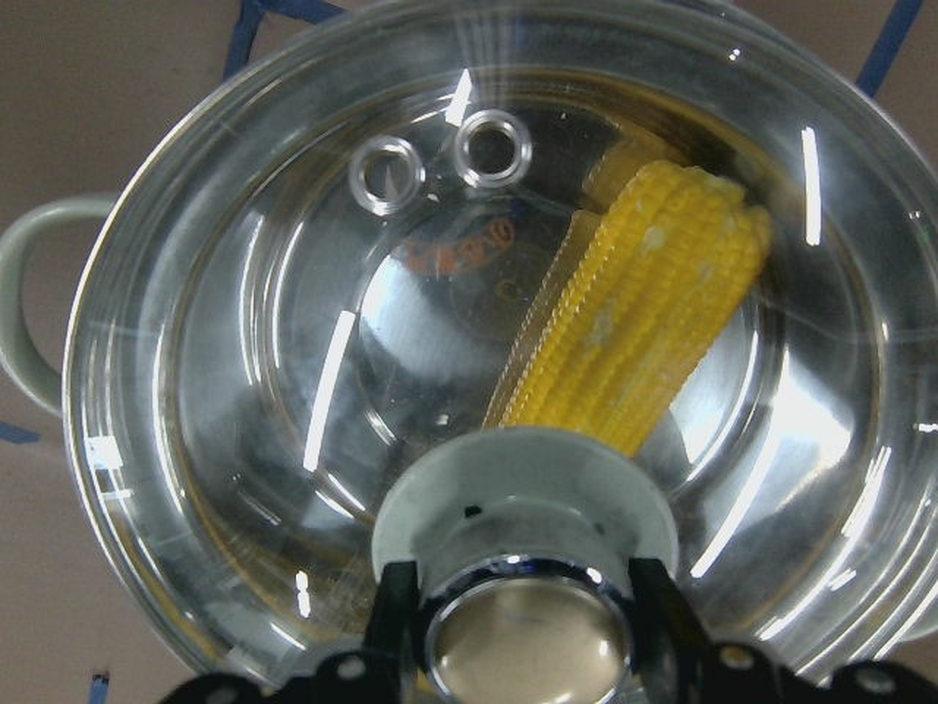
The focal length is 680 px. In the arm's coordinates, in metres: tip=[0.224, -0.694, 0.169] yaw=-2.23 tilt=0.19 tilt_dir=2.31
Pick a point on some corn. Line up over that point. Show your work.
Corn: at (617, 330)
Spot straight below the gripper: (522, 597)
Offset right in the picture ≈ 0.033 m
Offset up in the picture ≈ 0.044 m
Picture right, in the arm's axes = (cos(yaw), sin(yaw)) = (cos(-2.23), sin(-2.23)) = (-0.612, -0.790)
Picture up, in the arm's axes = (-sin(yaw), cos(yaw)) = (0.790, -0.612)
Move = offset right × picture right + offset up × picture up = 0.033 × (-0.612, -0.790) + 0.044 × (0.790, -0.612) = (0.015, -0.053) m
New position = tip + move = (0.224, -0.694) + (0.015, -0.053) = (0.239, -0.747) m
Length of the move = √(0.015² + (-0.053)²) = 0.055 m
Lined up already (within 0.02 m)? 0.055 ≥ 0.02, so no
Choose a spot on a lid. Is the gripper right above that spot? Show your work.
Lid: at (317, 272)
Spot straight below the gripper: (522, 597)
Offset right in the picture ≈ -0.075 m
Offset up in the picture ≈ 0.056 m
Picture right, in the arm's axes = (cos(yaw), sin(yaw)) = (cos(-2.23), sin(-2.23)) = (-0.612, -0.790)
Picture up, in the arm's axes = (-sin(yaw), cos(yaw)) = (0.790, -0.612)
Move = offset right × picture right + offset up × picture up = -0.075 × (-0.612, -0.790) + 0.056 × (0.790, -0.612) = (0.090, 0.025) m
New position = tip + move = (0.224, -0.694) + (0.090, 0.025) = (0.314, -0.669) m
Length of the move = √(0.090² + 0.025²) = 0.093 m
Lined up (within 0.02 m)? 0.093 ≥ 0.02, so no
